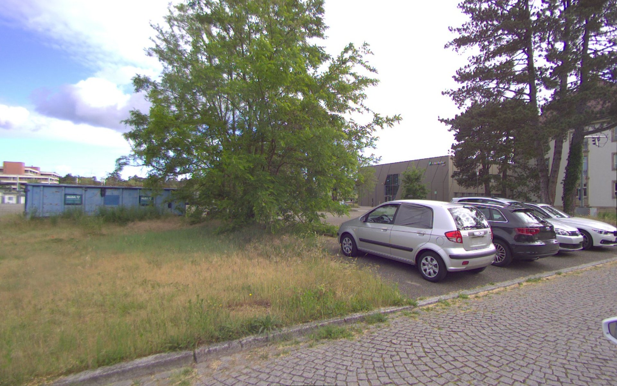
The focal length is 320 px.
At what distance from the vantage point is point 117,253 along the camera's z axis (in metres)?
7.48

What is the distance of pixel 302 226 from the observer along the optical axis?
10.1 m

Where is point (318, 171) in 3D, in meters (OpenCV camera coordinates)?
(0.21, -0.64, 8.97)

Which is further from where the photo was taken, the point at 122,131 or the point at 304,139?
the point at 122,131

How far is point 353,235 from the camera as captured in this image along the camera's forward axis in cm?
781

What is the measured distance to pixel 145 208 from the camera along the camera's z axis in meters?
14.0

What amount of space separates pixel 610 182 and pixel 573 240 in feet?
147

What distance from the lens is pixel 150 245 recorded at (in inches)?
328

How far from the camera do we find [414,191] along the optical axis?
51458 mm

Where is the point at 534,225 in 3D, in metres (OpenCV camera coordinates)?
(5.17, 0.67, 7.31)

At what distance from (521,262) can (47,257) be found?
1100 centimetres

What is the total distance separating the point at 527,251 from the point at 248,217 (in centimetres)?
721

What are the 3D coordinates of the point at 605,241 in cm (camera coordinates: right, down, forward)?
(945, 141, 1014)

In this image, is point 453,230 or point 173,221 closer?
point 453,230

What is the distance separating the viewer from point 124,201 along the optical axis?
51.6ft

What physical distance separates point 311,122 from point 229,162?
9.71 feet

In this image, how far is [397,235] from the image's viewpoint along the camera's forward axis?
21.9 feet

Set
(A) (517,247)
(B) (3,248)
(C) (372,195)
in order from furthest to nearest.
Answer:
(C) (372,195), (B) (3,248), (A) (517,247)

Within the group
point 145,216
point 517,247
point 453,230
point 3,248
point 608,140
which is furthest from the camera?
point 608,140

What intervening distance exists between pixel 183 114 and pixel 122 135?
2890mm

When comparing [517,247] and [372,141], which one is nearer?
[517,247]

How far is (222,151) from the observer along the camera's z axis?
329 inches

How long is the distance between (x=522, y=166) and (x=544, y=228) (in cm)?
5043
